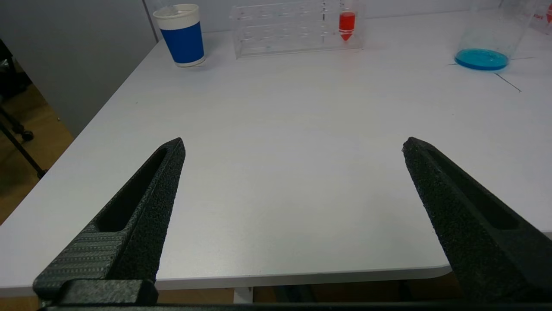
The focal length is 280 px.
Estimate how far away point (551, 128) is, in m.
0.313
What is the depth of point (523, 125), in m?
0.322
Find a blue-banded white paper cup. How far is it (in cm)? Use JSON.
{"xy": [179, 24], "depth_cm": 47.4}
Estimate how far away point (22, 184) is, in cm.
164.0
